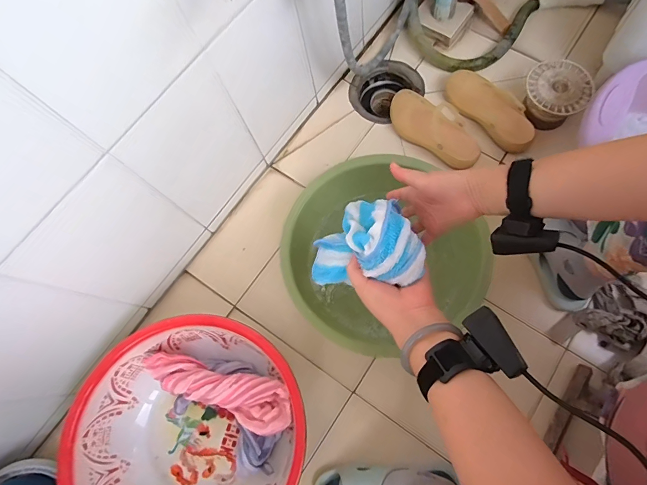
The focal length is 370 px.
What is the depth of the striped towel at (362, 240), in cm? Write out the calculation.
Edge pixels: (314, 244), (424, 245)
Real size parallel to the image plane: about 13.8 cm
Size in pixels = sqrt((424 - 314)^2 + (245 - 244)^2) = 110 px
Distance from the camera = focal length * real size / size in pixels = 370 * 13.8 / 110 = 46.4 cm
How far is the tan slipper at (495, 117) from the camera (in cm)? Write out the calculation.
Edge pixels: (451, 74), (530, 144)
Real size parallel to the image plane: about 24.6 cm
Size in pixels = sqrt((530 - 451)^2 + (144 - 74)^2) = 106 px
Distance from the camera = focal length * real size / size in pixels = 370 * 24.6 / 106 = 85.9 cm
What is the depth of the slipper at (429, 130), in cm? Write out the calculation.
Edge pixels: (391, 103), (480, 155)
Real size parallel to the image plane: about 23.5 cm
Size in pixels = sqrt((480 - 391)^2 + (155 - 103)^2) = 103 px
Distance from the camera = focal length * real size / size in pixels = 370 * 23.5 / 103 = 84.4 cm
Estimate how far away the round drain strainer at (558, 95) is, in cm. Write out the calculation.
Edge pixels: (525, 89), (594, 89)
Real size parallel to the image plane: about 15.5 cm
Size in pixels = 594 - 525 = 69 px
Distance from the camera = focal length * real size / size in pixels = 370 * 15.5 / 69 = 83.1 cm
